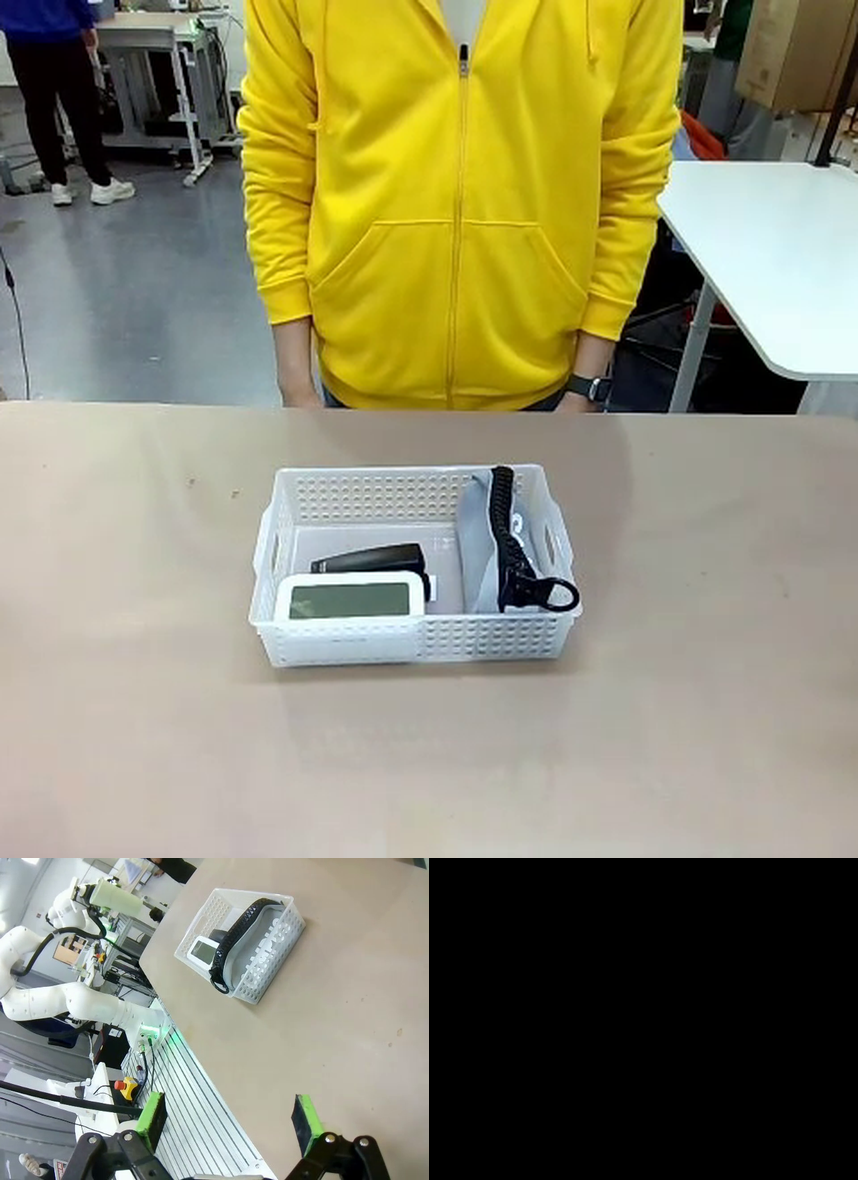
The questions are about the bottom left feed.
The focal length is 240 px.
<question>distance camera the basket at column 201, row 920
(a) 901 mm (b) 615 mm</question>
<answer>(b) 615 mm</answer>
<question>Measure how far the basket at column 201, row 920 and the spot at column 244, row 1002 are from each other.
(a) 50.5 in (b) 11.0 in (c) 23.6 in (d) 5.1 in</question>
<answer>(b) 11.0 in</answer>
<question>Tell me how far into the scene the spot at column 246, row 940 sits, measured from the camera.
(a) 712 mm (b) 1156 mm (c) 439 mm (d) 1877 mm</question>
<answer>(c) 439 mm</answer>
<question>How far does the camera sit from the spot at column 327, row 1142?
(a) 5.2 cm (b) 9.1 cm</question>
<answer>(b) 9.1 cm</answer>
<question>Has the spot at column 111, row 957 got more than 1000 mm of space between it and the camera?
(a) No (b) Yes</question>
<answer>(b) Yes</answer>
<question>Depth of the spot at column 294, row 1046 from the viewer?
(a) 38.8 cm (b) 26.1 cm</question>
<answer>(a) 38.8 cm</answer>
